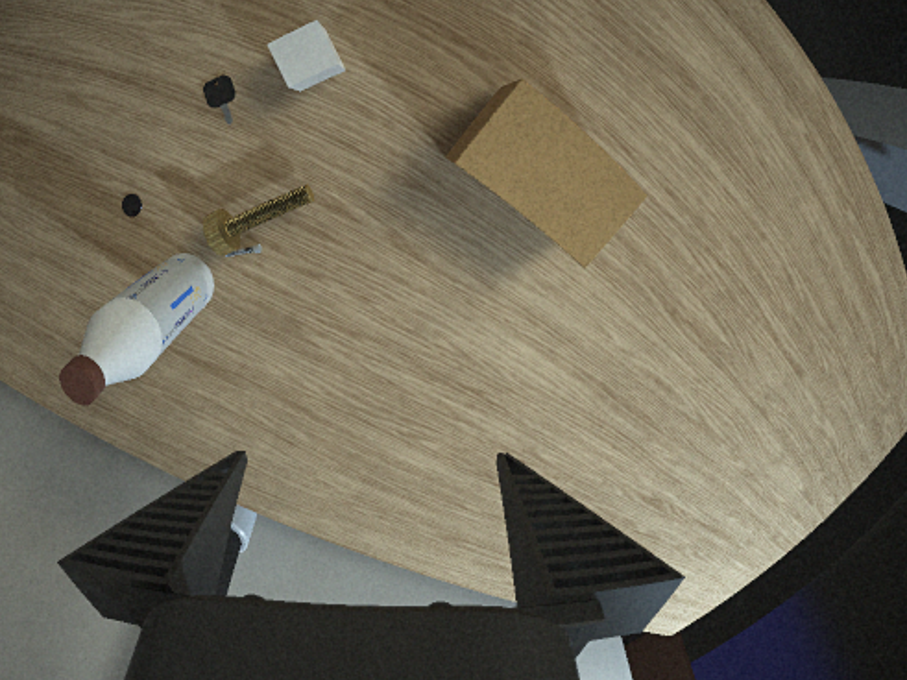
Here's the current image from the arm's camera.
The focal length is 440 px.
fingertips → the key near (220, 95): 32.4 centimeters
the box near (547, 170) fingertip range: 23.2 centimeters
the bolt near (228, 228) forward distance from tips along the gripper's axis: 23.8 centimeters
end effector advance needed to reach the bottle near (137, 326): 14.0 centimeters
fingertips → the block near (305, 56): 27.8 centimeters
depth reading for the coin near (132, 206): 32.3 centimeters
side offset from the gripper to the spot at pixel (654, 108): 22.2 centimeters right
